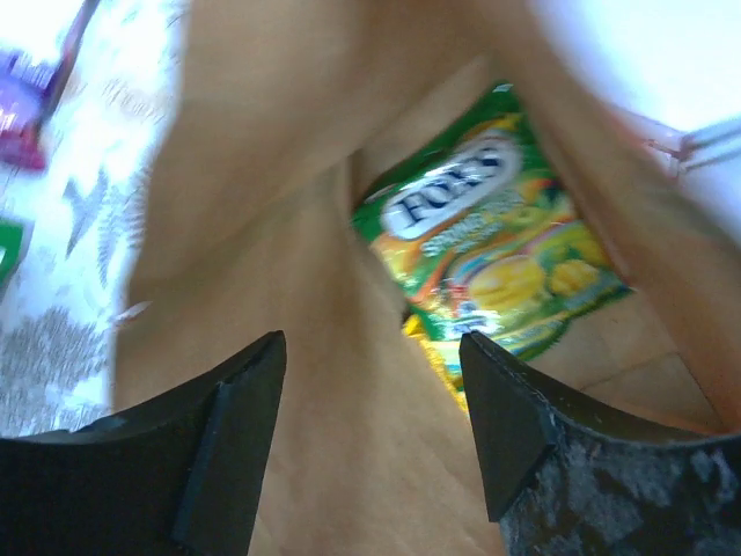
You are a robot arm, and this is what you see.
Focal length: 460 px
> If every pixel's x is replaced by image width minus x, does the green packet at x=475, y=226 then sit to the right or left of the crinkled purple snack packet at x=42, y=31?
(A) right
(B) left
(B)
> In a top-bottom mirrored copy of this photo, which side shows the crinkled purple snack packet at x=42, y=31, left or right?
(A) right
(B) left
(B)
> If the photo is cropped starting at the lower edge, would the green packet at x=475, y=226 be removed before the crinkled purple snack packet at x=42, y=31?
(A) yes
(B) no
(A)
